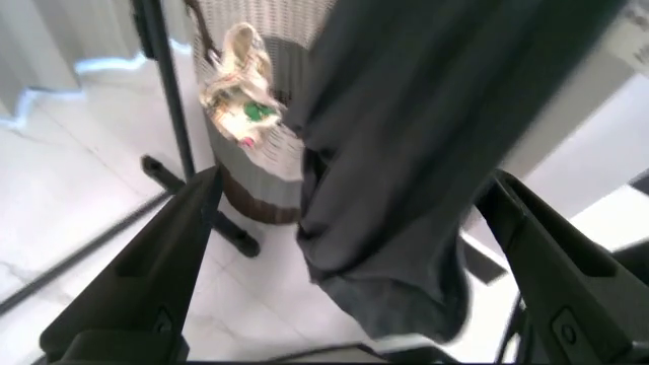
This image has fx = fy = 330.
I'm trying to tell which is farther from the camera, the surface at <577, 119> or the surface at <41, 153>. The surface at <41, 153>
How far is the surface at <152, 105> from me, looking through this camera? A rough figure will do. 1035 millimeters
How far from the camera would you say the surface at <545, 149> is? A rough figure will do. 610 millimeters
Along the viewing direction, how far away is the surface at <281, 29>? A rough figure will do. 821 millimeters
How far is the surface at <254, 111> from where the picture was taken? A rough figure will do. 451 millimeters
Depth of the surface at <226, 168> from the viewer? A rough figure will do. 725 millimeters
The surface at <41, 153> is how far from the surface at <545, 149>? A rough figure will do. 1183 millimeters
